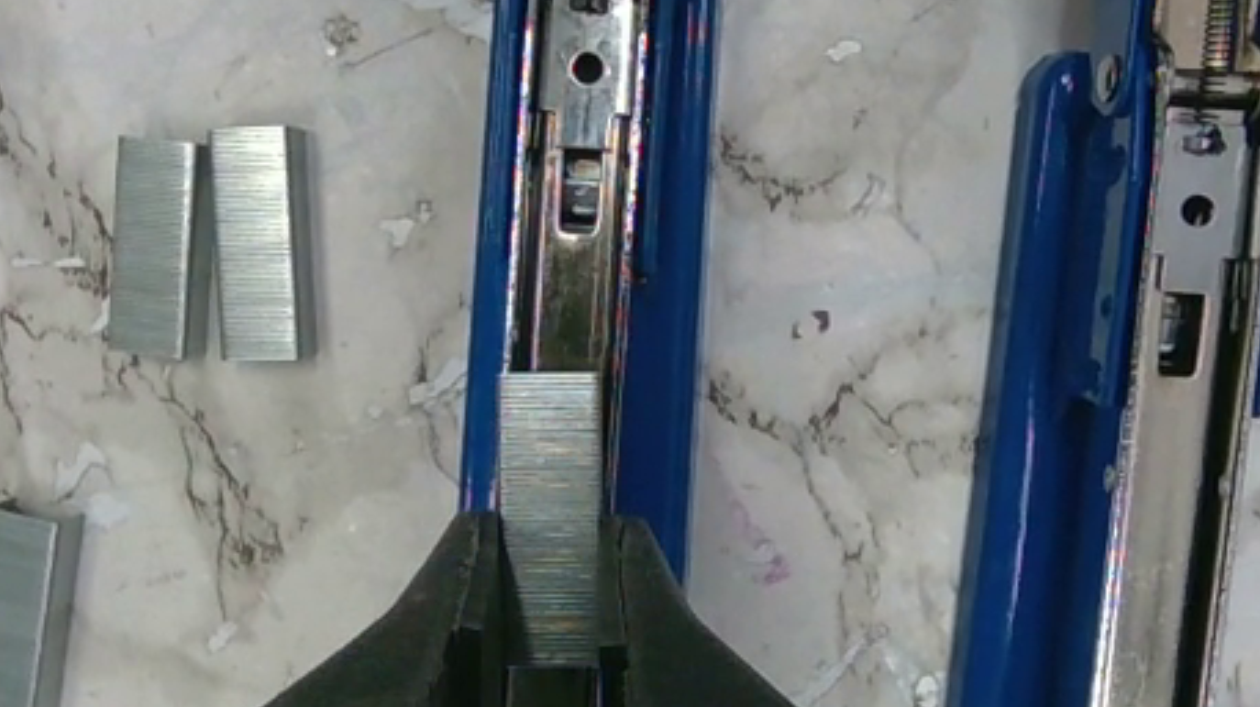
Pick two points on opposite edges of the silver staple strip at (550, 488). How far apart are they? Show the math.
True span ≈ 3.5 cm
Opposite edges: (550, 372), (550, 664)
Span in pixels = 664 - 372 = 292 px
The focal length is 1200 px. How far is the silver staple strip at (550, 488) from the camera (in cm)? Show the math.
Depth = focal length * true span / span in pixels = 1200 * 3.5 / 292 = 14.4 cm
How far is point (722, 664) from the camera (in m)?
0.095
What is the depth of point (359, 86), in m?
0.181
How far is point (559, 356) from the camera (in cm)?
15.8
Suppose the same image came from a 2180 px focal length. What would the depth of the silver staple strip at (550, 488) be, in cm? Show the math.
Depth = focal length * true span / span in pixels = 2180 * 3.5 / 292 = 26.1 cm
